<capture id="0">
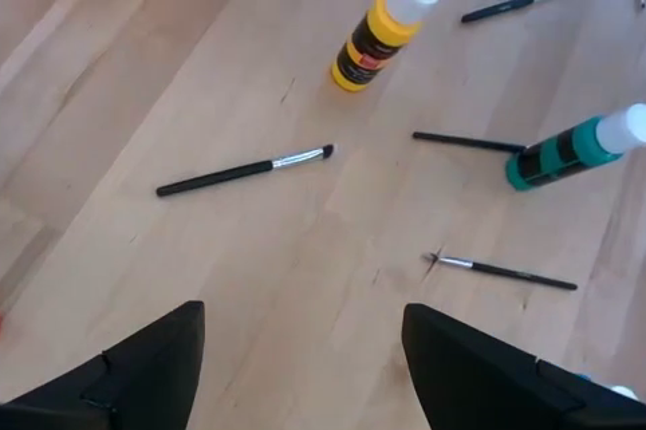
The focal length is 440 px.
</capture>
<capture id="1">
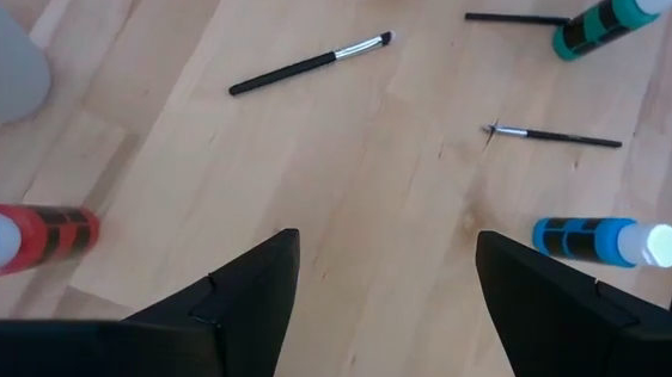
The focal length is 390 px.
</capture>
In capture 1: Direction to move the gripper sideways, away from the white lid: left.
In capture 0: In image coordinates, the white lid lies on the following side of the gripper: right.
